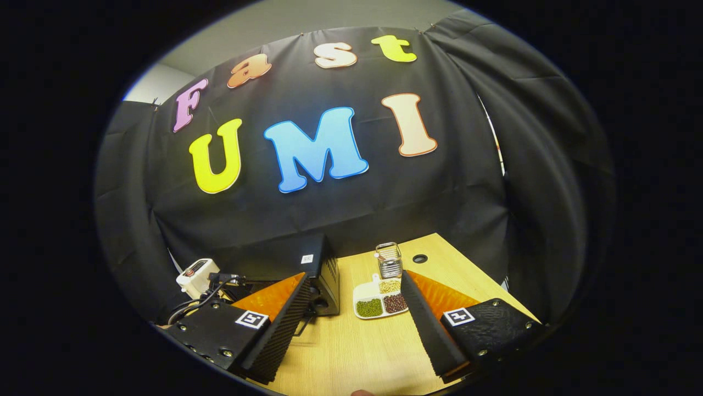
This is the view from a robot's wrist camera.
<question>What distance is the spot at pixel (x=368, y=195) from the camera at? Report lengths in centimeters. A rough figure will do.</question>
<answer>66cm</answer>
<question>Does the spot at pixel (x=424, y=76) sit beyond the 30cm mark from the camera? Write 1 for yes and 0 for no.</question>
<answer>1</answer>
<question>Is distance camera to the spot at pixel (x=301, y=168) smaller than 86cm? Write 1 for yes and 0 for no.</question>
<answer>1</answer>
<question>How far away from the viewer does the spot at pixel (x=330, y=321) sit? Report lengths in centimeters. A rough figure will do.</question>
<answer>38cm</answer>
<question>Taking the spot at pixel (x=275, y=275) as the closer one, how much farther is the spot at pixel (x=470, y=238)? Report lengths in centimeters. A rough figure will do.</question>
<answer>31cm</answer>
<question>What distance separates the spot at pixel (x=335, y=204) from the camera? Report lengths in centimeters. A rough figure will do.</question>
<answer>66cm</answer>
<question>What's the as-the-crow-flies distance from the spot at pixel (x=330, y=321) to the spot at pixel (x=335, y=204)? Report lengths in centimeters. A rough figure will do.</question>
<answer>46cm</answer>
